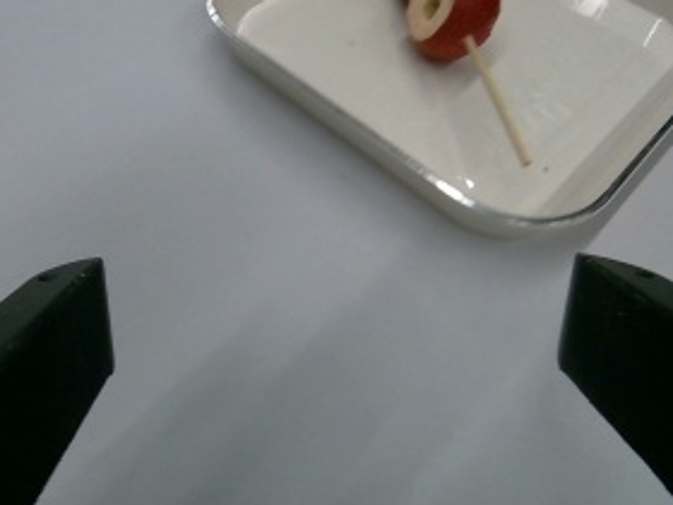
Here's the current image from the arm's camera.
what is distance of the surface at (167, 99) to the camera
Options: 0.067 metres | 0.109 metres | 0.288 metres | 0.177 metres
0.177 metres
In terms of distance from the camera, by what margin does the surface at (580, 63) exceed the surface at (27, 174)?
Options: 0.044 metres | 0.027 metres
0.044 metres
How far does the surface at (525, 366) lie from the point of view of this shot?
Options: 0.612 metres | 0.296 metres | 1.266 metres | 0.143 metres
0.143 metres
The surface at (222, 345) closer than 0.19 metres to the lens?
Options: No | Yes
Yes
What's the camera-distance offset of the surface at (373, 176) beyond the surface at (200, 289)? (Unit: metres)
0.025 metres
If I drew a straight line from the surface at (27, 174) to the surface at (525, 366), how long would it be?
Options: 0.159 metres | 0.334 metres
0.159 metres
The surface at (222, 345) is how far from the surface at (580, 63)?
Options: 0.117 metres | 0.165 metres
0.165 metres
